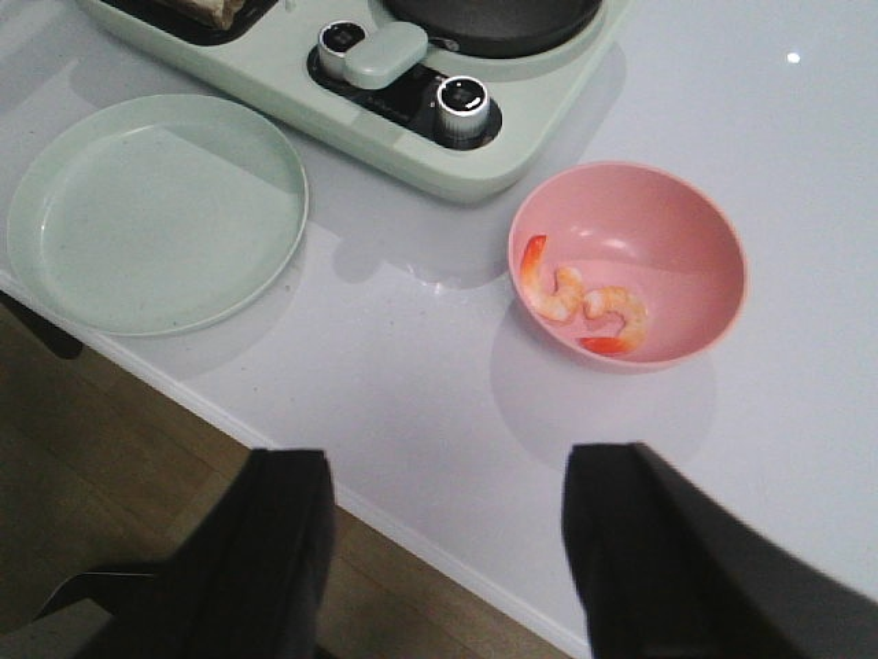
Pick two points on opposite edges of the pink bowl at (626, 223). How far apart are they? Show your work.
True size: about 13.0 cm
Opposite edges: (544, 182), (708, 346)
Size in the image = sqrt((708 - 544)^2 + (346 - 182)^2) = 232 px
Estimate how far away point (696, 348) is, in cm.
36.3
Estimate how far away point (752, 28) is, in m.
0.54
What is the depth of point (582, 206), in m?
0.42
